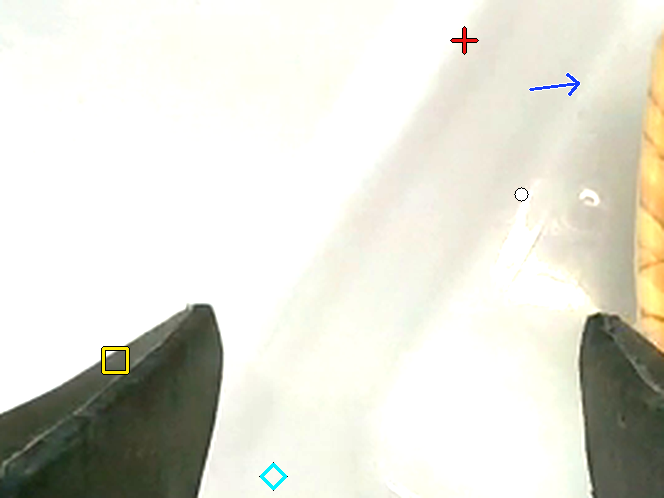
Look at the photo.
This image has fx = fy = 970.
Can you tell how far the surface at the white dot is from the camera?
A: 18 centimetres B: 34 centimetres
B
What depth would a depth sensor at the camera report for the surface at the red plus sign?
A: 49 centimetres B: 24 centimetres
B
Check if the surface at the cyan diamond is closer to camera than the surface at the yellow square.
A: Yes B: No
B
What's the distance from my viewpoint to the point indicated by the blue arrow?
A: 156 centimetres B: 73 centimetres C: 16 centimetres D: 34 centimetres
D
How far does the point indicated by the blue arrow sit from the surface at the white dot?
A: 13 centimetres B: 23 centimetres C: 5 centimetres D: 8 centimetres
C
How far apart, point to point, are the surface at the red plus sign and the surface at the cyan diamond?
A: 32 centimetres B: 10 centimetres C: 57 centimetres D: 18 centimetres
D
